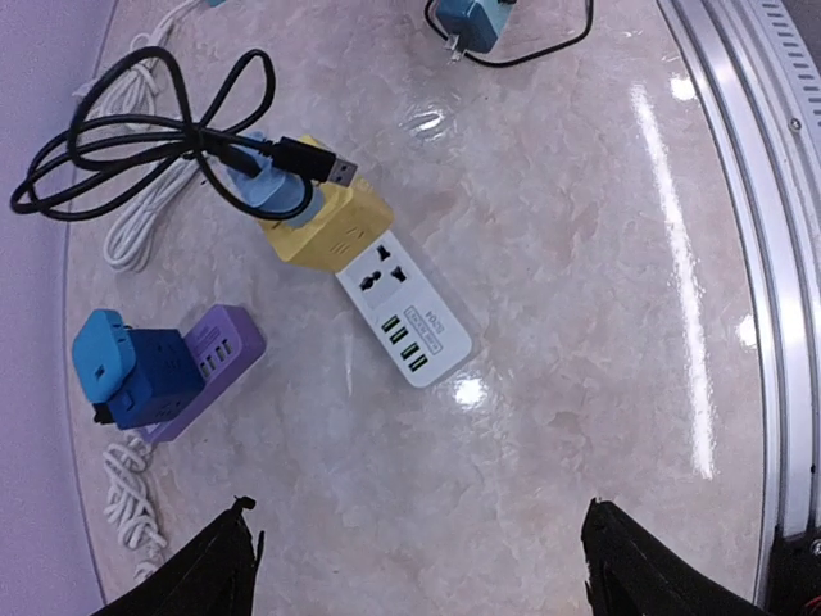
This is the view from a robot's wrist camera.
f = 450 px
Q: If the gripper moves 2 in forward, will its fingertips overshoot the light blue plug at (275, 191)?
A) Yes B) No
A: B)
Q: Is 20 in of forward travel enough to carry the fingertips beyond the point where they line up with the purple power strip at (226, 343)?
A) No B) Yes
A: B)
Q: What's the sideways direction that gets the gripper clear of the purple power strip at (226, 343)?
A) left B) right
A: B)
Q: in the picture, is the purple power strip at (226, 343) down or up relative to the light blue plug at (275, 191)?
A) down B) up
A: A)
